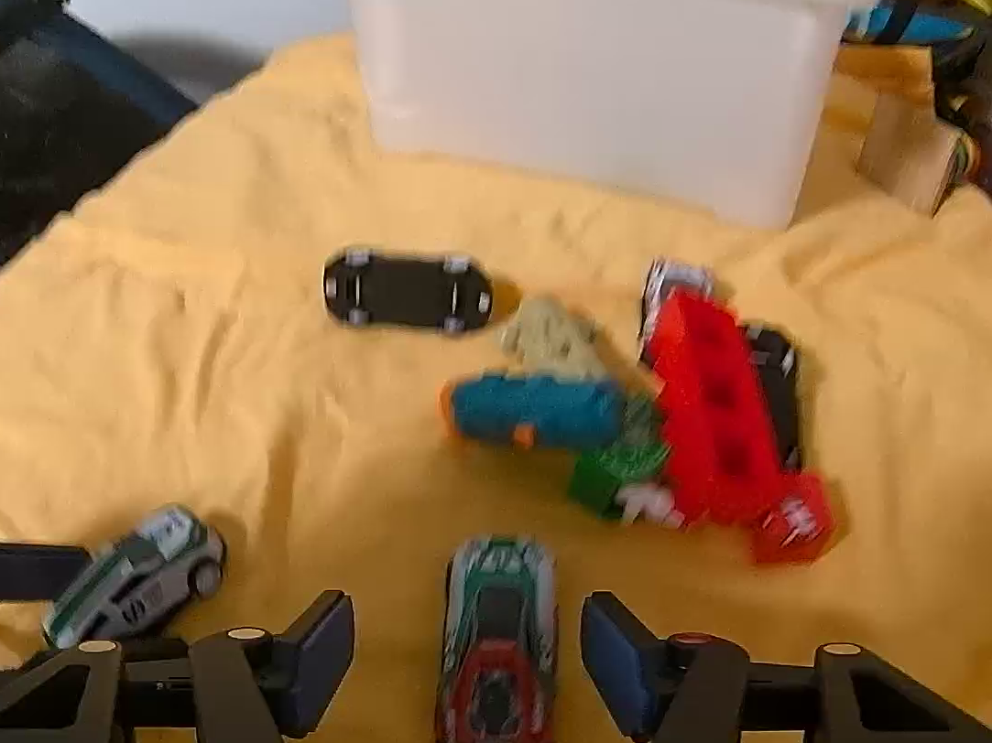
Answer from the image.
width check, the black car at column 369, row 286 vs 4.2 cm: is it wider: no
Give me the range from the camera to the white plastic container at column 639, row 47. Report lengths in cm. 25.5
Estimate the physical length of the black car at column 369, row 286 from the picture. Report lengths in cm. 6.6
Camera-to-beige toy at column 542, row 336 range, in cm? 23.1
